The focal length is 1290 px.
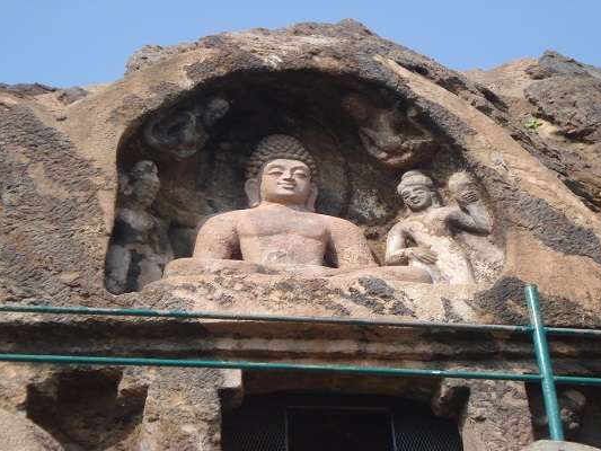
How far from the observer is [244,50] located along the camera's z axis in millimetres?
8766

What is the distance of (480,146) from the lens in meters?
8.51

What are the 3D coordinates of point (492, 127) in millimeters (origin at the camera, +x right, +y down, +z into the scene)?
(1294, -659, 8694)

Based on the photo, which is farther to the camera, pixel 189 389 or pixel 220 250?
pixel 220 250

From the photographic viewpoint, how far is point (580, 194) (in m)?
8.97

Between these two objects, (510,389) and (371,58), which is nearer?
(510,389)

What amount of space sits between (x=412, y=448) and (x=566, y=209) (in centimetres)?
192

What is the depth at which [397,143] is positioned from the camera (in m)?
8.73

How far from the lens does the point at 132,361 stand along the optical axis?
604cm

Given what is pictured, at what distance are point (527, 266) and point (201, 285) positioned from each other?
6.50 ft

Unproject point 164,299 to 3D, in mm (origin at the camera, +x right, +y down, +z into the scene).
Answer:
(-774, 419, 7306)

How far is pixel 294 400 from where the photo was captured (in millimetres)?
7578

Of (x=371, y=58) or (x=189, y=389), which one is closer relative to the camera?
(x=189, y=389)

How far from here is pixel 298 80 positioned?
890cm

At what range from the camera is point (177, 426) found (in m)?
6.77

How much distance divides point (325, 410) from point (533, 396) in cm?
122

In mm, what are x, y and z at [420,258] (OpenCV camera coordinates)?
(762, 212, 8210)

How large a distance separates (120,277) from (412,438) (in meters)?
1.98

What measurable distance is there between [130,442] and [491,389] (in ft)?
6.63

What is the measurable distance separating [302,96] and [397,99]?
2.28 ft

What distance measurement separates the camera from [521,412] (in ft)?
23.3
